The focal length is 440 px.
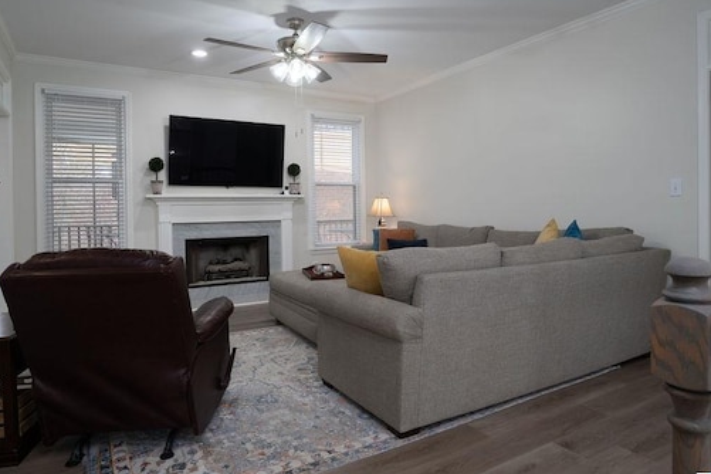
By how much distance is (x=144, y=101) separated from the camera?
5.01m

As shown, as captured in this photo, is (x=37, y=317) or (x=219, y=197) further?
(x=219, y=197)

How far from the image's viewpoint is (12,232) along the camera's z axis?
4.21 m

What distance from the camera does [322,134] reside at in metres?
6.19

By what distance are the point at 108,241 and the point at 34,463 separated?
127 inches

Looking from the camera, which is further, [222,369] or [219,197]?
[219,197]

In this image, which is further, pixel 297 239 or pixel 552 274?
pixel 297 239

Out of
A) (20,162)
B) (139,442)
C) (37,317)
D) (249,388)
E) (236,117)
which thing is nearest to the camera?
(37,317)

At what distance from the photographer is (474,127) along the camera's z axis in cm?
502

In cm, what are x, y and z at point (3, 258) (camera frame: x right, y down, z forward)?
(-338, 21, 417)

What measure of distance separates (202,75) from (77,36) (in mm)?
1482

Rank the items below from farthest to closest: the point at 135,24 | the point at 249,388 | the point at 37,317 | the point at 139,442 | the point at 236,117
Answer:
1. the point at 236,117
2. the point at 135,24
3. the point at 249,388
4. the point at 139,442
5. the point at 37,317

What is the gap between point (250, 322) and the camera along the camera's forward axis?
458 cm

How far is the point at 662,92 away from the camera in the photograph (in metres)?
3.37

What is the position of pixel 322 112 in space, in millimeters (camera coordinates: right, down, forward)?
(-465, -1767, 6100)

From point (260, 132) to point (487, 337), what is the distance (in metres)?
4.20

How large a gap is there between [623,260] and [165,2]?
393 cm

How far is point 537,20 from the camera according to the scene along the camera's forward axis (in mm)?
3852

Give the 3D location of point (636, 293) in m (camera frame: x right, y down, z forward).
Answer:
(1.99, 0.39, 3.16)

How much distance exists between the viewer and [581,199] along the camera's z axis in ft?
13.1

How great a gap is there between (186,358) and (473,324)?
146 cm

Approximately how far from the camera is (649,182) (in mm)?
3496

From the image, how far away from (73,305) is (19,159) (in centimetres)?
365
